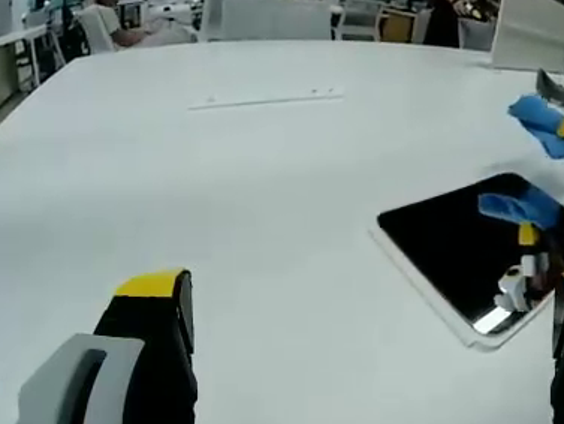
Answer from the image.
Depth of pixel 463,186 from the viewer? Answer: Its depth is about 338 mm.
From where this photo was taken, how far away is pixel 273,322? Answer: Pixel 273,322 sits about 222 mm away.
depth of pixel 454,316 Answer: Roughly 205 mm from the viewpoint.
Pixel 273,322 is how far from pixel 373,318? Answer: It comes to 72 mm.
